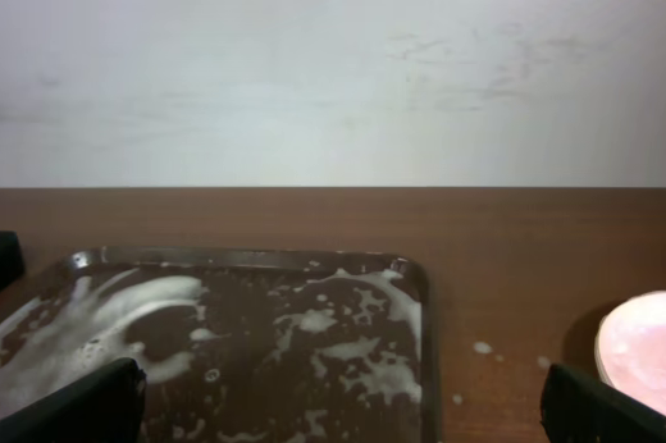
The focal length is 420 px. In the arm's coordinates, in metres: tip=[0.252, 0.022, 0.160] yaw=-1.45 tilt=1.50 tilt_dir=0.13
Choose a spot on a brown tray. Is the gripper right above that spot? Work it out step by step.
Brown tray: at (269, 337)
Going straight down, the gripper lands: below the image
Error right in the image ~ -0.073 m
Error up in the image ~ 0.198 m
Image right, in the arm's axes = (cos(yaw), sin(yaw)) = (cos(-1.45), sin(-1.45)) = (0.121, -0.993)
Image up, in the arm's axes = (-sin(yaw), cos(yaw)) = (0.993, 0.121)
Move = error right * image right + error up * image up = -0.073 * (0.121, -0.993) + 0.198 * (0.993, 0.121) = (0.188, 0.096) m
Goal = tip + move = (0.252, 0.022) + (0.188, 0.096) = (0.440, 0.118) m
Length of the move = sqrt(0.188**2 + 0.096**2) = 0.211 m
Lined up (within 0.02 m)? 0.211 >= 0.02, so no
